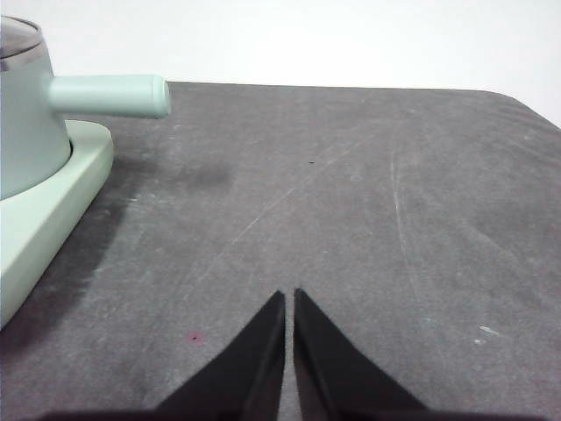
the lid lateral position vs fingertips: 18.8 cm left.
the pot handle horizontal side vs hand: Left.
gripper advance to level with the pot handle: 18.9 cm.
